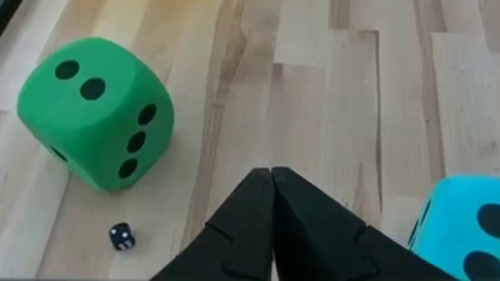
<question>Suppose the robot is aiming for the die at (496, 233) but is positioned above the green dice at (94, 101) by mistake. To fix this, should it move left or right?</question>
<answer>Right.</answer>
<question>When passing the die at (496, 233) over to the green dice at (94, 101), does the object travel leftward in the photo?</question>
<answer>Yes.</answer>
